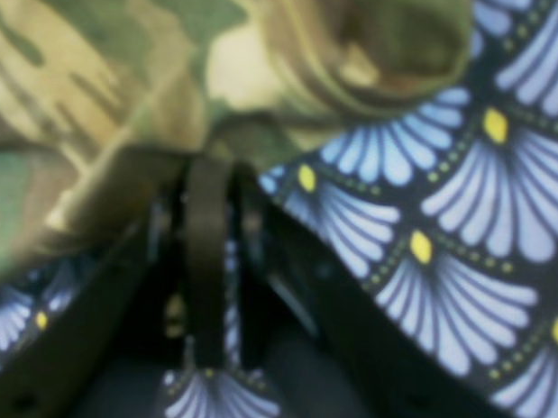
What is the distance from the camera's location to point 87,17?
0.399 ft

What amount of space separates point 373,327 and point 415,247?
0.107 ft

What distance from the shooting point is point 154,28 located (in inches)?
4.75

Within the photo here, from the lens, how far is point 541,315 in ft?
0.29

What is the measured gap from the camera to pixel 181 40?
0.390ft

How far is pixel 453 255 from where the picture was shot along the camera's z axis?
0.316ft

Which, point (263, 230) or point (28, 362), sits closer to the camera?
point (28, 362)

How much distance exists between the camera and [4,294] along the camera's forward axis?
0.15 m

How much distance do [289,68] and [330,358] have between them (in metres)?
0.06

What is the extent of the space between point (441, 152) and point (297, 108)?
0.100 ft

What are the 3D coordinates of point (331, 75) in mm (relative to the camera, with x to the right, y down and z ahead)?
(10, -27, 103)

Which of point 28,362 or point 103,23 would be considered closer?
point 28,362

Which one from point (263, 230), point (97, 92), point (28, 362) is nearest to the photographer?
point (28, 362)

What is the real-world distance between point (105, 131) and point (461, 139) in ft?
0.28

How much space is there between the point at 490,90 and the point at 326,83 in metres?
0.03

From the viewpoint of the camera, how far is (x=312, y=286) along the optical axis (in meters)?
0.08

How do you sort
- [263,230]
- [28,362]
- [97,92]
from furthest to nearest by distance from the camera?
[97,92]
[263,230]
[28,362]

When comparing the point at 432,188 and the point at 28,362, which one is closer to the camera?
the point at 28,362

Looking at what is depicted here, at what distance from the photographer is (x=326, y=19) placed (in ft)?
0.34

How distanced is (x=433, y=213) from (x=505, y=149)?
16 millimetres

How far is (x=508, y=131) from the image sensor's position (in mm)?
93

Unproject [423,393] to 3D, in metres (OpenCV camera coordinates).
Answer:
(0.017, 0.022, 0.061)

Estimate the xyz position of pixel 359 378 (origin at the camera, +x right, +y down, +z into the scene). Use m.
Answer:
(0.010, 0.021, 0.062)
